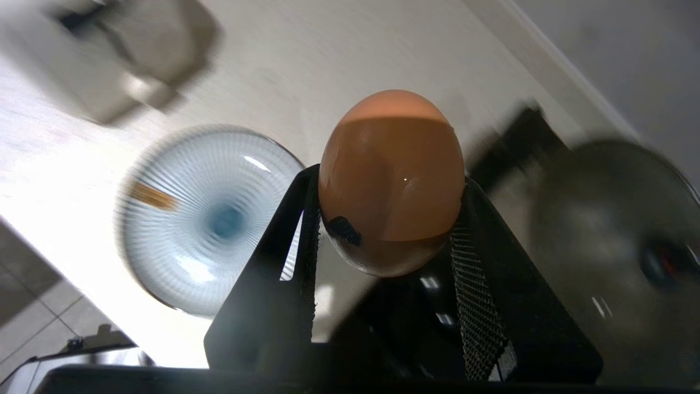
**How far does point (540, 51) lie from the point of view of this shot?
1. 30 inches 2. 19 inches**
2

**Find out if point (485, 174) is farther than 7.1 inches from the camera
1. No 2. Yes**
2

**For this image, determine the depth of point (145, 232).
1. 12 inches 2. 3 inches 3. 1 inch 4. 6 inches**
1

